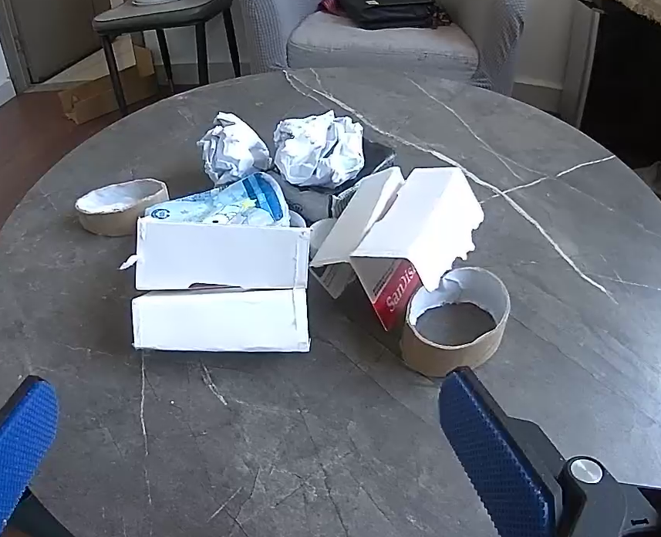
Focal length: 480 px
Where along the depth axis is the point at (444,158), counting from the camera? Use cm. 33.5cm
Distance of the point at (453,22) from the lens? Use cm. 119.9cm
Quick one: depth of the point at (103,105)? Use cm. 162.3cm
